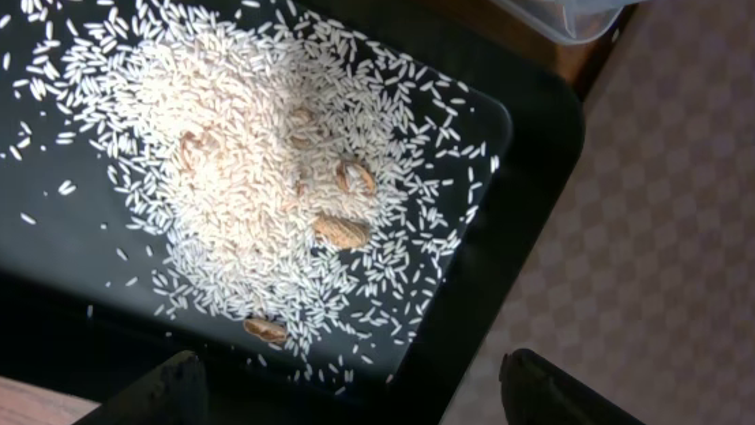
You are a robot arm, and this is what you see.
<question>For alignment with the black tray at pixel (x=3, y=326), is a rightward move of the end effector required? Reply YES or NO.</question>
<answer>NO</answer>
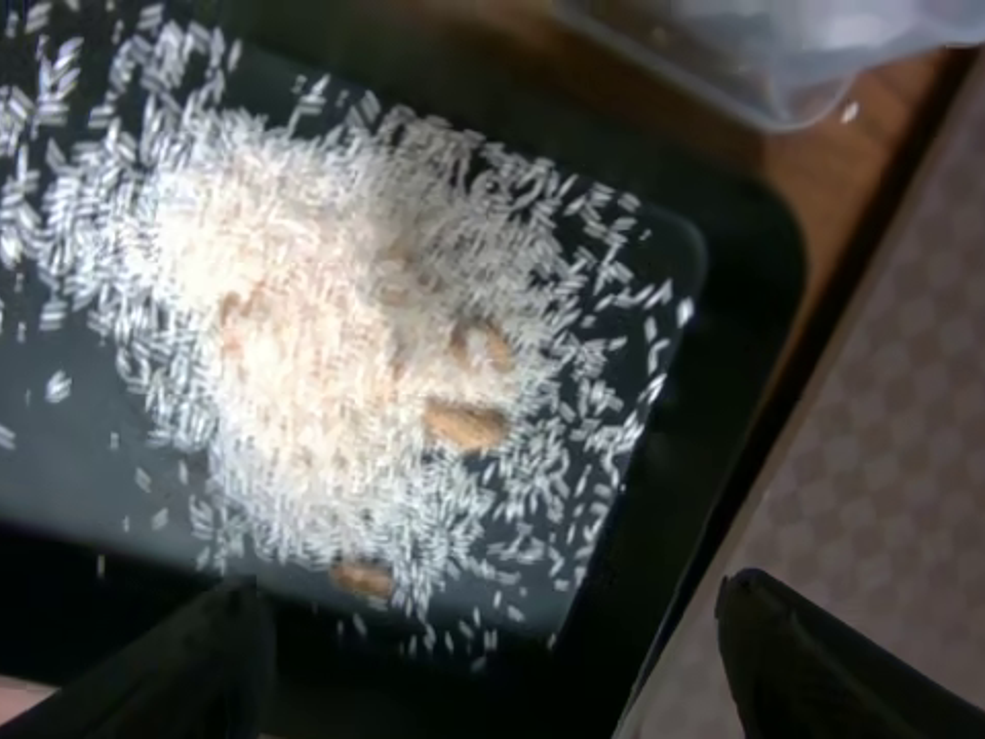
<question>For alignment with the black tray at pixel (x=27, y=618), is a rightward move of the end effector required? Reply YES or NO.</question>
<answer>NO</answer>
